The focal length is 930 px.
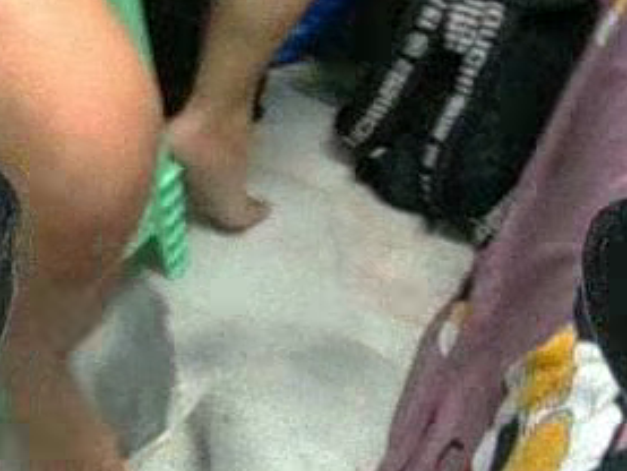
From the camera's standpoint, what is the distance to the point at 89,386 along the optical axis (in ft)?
3.312

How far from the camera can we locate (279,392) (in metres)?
1.051

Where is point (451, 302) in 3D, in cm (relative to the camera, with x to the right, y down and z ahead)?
(15.4, 7.5, 106.6)

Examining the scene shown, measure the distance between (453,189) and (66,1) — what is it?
2.321 feet

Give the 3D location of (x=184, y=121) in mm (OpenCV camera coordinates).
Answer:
(-147, -128, 1025)

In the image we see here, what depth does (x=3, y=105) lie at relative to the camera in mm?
517

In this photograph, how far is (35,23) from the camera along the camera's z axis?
52.3 cm

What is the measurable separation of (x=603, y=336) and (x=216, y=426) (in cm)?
93.8

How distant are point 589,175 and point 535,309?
0.416ft

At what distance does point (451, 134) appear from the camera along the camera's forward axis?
1133 millimetres

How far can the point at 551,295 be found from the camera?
0.701 m

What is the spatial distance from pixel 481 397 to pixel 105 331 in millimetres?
465

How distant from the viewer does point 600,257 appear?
0.106 meters

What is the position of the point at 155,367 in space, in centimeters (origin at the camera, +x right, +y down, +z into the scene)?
(-18.1, 15.0, 104.7)

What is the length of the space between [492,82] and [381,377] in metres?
0.373

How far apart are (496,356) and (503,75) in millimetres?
451

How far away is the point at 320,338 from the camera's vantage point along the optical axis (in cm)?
110.9

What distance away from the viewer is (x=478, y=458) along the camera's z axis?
0.670 metres
